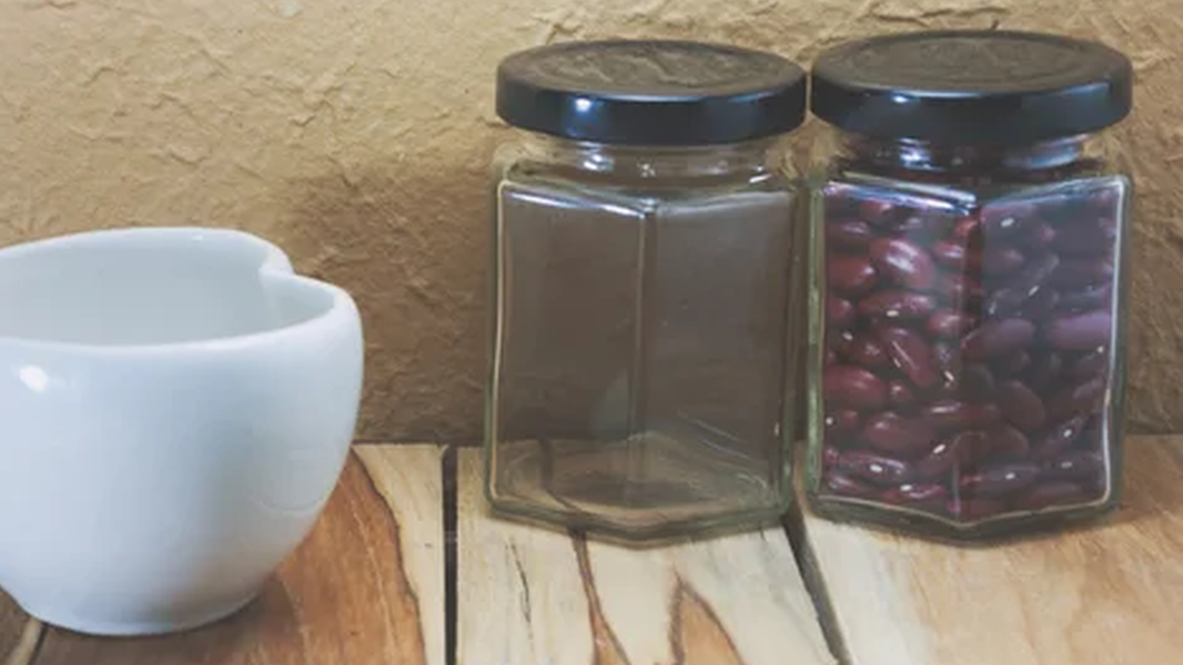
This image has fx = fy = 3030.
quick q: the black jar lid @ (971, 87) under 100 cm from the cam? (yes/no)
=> yes
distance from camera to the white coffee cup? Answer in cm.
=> 52.9 cm
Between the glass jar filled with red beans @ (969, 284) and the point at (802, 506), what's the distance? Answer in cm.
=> 6.4 cm
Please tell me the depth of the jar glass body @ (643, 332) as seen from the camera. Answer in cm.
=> 61.2 cm
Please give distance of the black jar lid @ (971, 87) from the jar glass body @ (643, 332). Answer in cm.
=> 8.4 cm
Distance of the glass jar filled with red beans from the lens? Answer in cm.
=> 58.7 cm
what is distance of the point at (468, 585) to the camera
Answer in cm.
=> 59.3 cm
